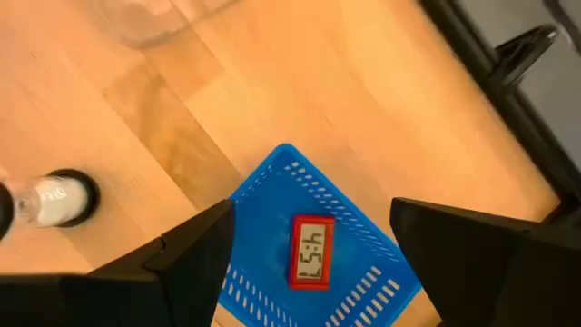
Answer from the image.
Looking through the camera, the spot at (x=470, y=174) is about 0.294 m away.
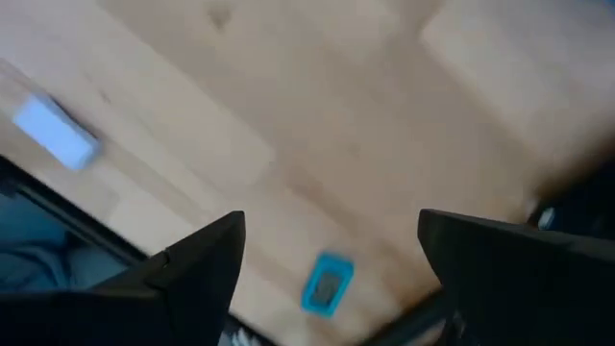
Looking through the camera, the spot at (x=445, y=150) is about 0.260 m away.
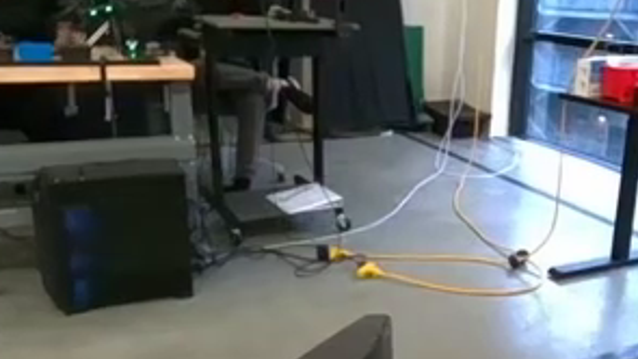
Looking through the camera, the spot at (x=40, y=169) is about 2.603 m away.
